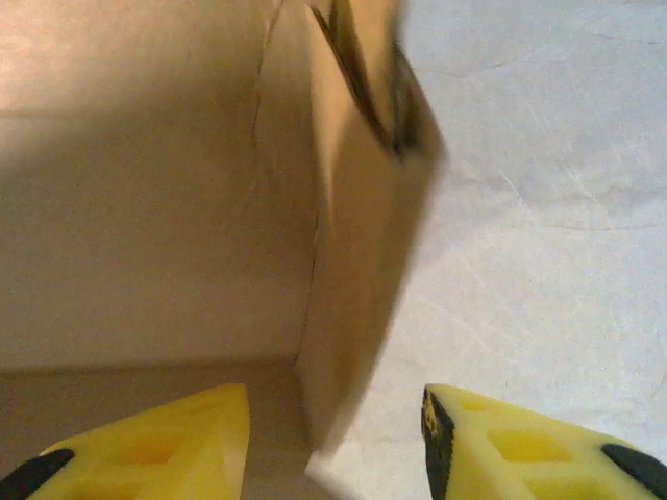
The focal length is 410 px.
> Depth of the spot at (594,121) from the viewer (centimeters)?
16.7
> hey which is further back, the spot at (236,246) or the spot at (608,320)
spot at (608,320)
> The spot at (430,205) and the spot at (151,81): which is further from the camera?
spot at (430,205)
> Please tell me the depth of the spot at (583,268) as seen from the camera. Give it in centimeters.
18.2
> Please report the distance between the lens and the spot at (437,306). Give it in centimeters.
17.8
